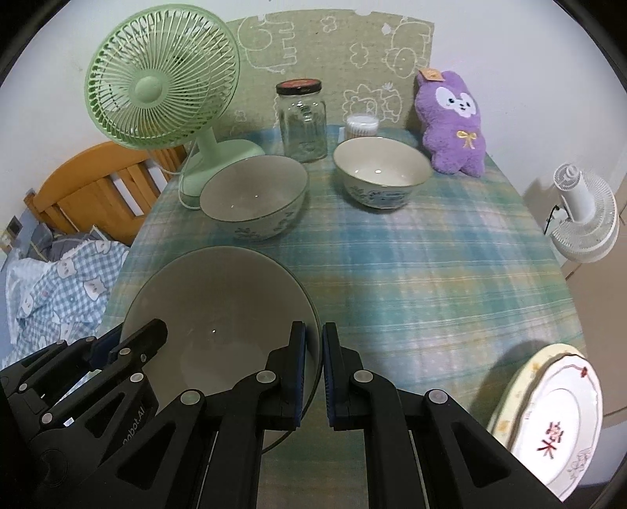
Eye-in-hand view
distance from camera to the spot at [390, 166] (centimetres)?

The spot at [390, 166] sits about 30.8 centimetres away.

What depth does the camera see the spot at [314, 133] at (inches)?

The depth is 13.4 inches.

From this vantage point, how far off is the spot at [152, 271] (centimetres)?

Close to 28.2 centimetres.

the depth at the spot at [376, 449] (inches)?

Estimated at 1.9 inches.

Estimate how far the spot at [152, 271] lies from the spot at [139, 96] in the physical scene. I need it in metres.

Somewhere around 0.231 metres.

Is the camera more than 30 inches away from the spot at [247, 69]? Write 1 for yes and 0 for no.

0

